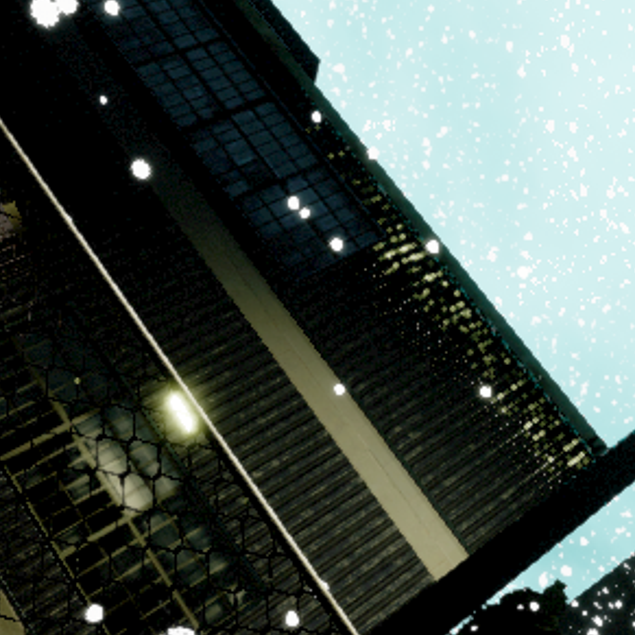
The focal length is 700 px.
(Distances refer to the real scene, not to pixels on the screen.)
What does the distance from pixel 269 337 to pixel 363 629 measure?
3.48 meters

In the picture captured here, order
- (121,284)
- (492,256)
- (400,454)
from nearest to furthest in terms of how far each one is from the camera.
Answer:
(400,454), (121,284), (492,256)

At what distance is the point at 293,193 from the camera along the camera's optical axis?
9.66 metres

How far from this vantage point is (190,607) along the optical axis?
22.5 ft

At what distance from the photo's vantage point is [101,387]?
799cm

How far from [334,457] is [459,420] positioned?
158cm

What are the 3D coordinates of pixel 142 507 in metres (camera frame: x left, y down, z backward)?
(1.79, 2.01, -7.35)

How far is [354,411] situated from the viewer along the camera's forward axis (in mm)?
8002

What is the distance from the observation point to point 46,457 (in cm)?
753

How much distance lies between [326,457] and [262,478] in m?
0.73

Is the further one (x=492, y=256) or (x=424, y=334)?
(x=492, y=256)

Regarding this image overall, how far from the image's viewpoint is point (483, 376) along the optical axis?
842cm

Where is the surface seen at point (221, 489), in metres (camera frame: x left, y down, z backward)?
(1.00, 1.85, -7.38)

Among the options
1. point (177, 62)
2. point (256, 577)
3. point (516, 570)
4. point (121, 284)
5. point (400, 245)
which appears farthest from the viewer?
point (177, 62)

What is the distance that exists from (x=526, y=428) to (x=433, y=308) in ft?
6.30

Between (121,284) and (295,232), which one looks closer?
(121,284)

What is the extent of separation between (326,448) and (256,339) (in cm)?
154

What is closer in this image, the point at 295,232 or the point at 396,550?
the point at 396,550

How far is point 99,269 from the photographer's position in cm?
254

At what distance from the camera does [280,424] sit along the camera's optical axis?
783cm

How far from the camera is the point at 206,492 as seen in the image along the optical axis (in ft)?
24.1

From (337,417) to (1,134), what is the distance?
5606 millimetres

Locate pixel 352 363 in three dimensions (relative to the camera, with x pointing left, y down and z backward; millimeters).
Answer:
(-437, 577, -8313)
